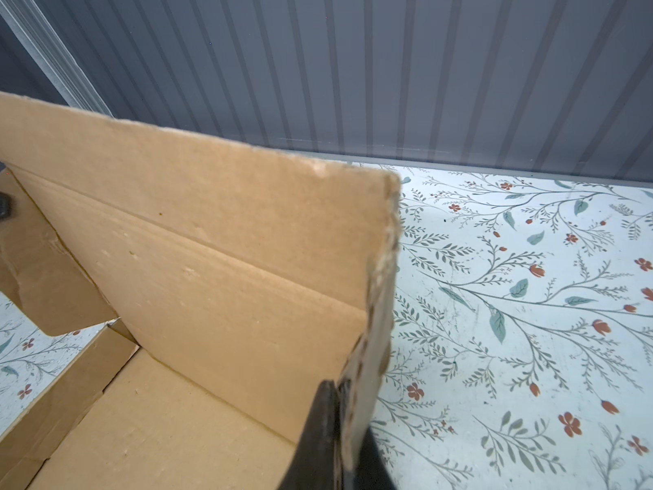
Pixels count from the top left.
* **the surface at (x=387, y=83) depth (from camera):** 42.5 cm
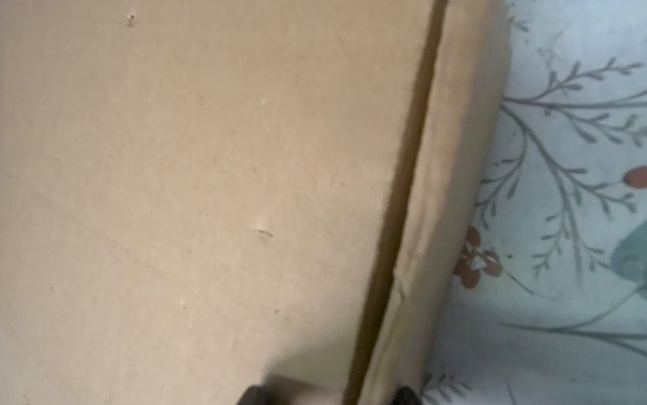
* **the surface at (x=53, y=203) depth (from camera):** 16.8 cm
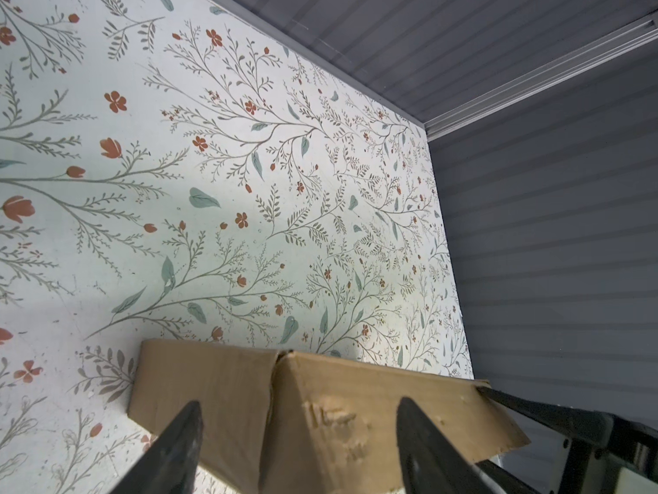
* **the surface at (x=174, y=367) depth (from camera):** 17.0 cm
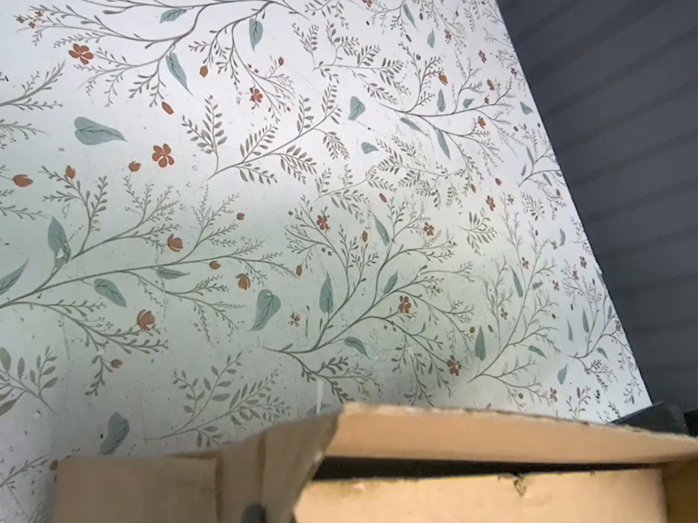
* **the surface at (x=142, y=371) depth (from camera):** 26.6 cm
